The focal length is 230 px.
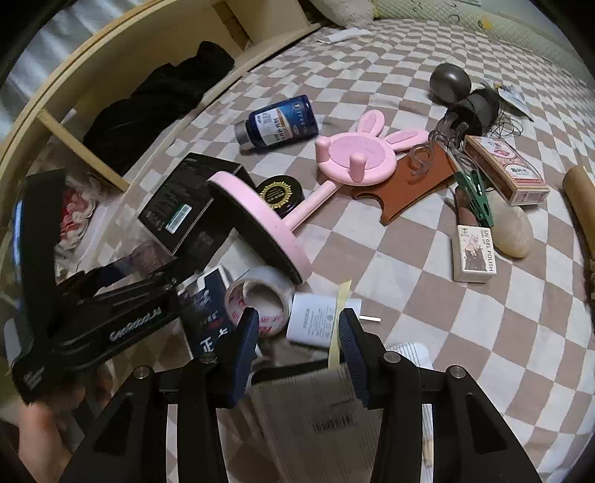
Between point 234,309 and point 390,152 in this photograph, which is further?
point 390,152

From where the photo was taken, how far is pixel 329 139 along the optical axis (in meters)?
0.17

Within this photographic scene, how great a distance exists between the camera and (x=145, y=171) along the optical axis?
31.9cm

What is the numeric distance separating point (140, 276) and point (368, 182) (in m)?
0.21

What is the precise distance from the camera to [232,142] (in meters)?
0.28

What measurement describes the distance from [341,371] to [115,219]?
1.339 feet

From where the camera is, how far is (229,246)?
0.21 m

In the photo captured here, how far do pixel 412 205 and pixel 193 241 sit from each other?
0.628 feet

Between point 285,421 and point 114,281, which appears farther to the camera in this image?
point 114,281

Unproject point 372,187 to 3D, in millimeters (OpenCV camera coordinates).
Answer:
(63, -59, 185)

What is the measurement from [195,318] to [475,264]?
219 millimetres

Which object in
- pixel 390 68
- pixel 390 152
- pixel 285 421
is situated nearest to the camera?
pixel 285 421

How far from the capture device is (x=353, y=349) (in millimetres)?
87

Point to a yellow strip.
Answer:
[335,342]

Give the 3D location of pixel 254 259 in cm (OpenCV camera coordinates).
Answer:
(-3.9, 0.3, 20.0)

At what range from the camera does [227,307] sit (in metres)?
0.16

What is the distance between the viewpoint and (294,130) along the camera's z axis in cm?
22.2

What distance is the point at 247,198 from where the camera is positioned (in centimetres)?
11.1
